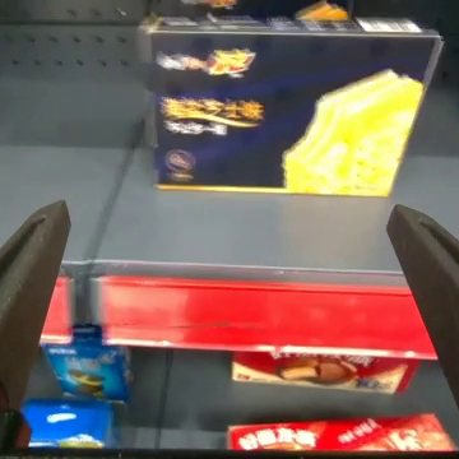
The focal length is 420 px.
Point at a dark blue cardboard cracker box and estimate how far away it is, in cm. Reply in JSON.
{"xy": [287, 96], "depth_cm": 26.4}
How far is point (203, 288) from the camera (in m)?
0.241
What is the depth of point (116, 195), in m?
0.301
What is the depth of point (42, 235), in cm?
10.4
